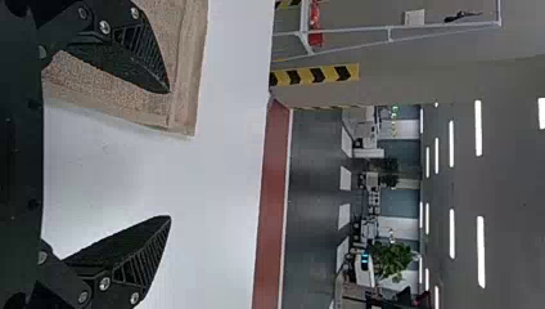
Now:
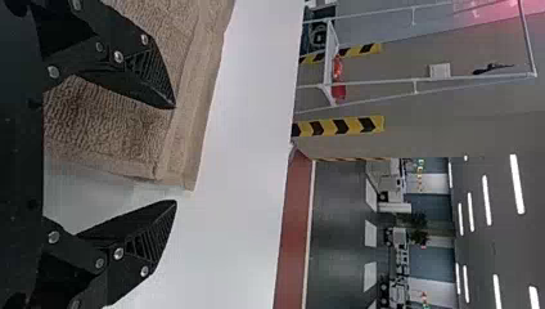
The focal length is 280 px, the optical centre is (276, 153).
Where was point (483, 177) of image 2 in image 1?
[450, 122]
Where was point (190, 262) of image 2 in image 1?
[195, 189]
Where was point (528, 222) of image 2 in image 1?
[483, 163]
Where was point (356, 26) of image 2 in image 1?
out of view
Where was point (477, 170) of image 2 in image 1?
[445, 116]
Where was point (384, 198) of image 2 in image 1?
[359, 145]
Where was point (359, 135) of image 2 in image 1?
[335, 84]
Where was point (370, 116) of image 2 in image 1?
[346, 65]
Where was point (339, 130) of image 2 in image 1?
[316, 79]
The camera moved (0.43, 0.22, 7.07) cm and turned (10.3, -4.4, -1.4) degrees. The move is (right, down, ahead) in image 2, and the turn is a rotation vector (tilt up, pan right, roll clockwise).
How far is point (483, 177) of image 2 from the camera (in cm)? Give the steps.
Match in image 1: (450, 122)
Lens distortion: small
Corrected for the turn = (450, 122) rotated by (-10.3, 4.4, 1.4) degrees = (481, 177)
Disparity in x = 481 - 483 = -2 px, too small to triangulate
Estimated depth ≈ 727.5 cm
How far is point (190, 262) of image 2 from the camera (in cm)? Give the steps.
Match in image 1: (195, 189)
Lens distortion: small
Corrected for the turn = (195, 189) rotated by (-10.3, 4.4, 1.4) degrees = (214, 239)
Disparity in x = 214 - 190 = 24 px
Pixels from centre = 214 - 276 = -62 px
Depth = (focal length · move right - pixels from centre · move ahead) / disparity = (280 · 0.43 - (-62) · 7.07) / 24 = (120.4 - (-438.34)) / 24 = 558.74 / 24 = 23.3 cm
